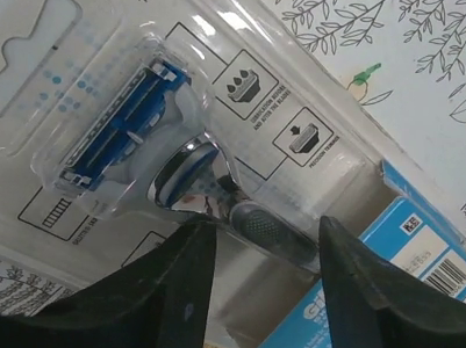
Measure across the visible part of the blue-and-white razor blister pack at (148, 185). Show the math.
Real size ~ 10.3 cm
Edge pixels: (51, 278), (297, 45)
Size in the image = sqrt((297 - 51)**2 + (278 - 45)**2) = 339 px
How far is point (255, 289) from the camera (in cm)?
17.0
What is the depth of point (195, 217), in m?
0.135
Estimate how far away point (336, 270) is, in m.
0.105
